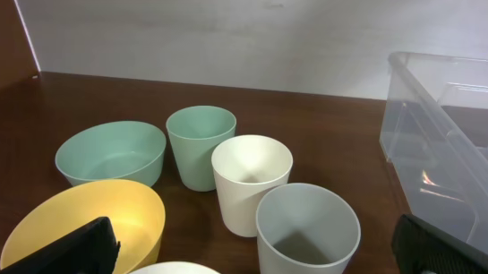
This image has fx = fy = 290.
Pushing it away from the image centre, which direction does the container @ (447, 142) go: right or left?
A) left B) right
B)
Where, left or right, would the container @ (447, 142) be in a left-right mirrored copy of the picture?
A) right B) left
B)
